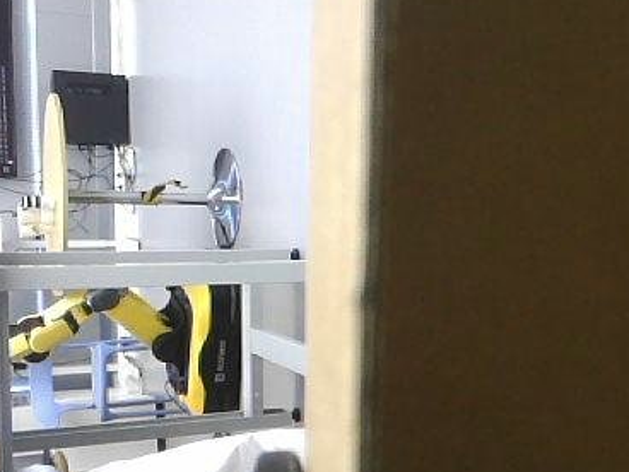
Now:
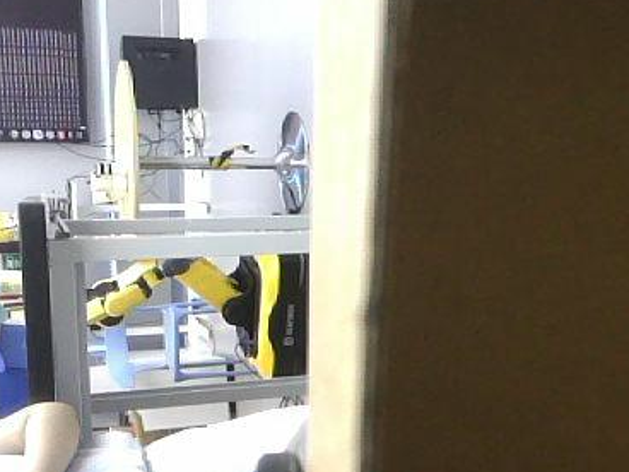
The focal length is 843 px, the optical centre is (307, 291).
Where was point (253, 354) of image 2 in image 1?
[184, 391]
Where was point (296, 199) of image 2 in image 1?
[228, 235]
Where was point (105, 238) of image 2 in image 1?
[31, 267]
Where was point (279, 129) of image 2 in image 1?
[211, 165]
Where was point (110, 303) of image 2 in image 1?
[35, 338]
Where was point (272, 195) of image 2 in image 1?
[204, 232]
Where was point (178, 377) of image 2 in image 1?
[106, 416]
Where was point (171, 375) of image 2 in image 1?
[99, 414]
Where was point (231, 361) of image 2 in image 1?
[161, 400]
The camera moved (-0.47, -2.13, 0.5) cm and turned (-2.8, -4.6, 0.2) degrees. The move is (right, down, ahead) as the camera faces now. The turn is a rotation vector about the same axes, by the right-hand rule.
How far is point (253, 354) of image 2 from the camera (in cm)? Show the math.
In image 1: (184, 391)
Lens distortion: small
Corrected for the turn = (184, 391) rotated by (2.8, 4.6, -0.2) degrees = (253, 349)
Parallax in y = 349 - 354 = -5 px, too small to triangulate
Depth: about 379.5 cm
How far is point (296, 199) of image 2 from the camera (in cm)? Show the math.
In image 1: (228, 235)
Lens distortion: small
Corrected for the turn = (228, 235) rotated by (2.8, 4.6, -0.2) degrees = (295, 194)
Parallax in y = 194 - 199 = -5 px, too small to triangulate
Depth: about 358.0 cm
